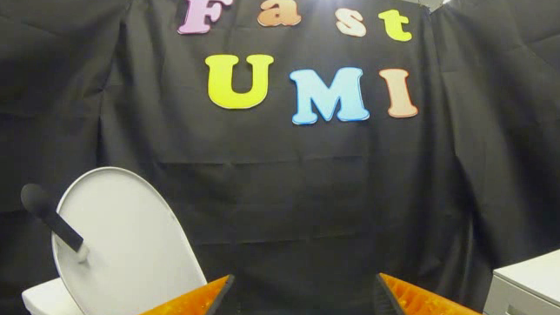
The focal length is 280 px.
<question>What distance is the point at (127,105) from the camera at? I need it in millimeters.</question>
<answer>1099 millimetres</answer>
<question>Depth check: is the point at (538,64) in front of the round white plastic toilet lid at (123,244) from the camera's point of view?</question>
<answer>No</answer>
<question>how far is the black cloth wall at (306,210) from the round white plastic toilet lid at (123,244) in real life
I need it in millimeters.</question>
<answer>844 millimetres</answer>
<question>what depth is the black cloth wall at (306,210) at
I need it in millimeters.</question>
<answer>1118 millimetres</answer>
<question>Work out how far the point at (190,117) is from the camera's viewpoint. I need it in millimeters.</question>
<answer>1159 millimetres</answer>
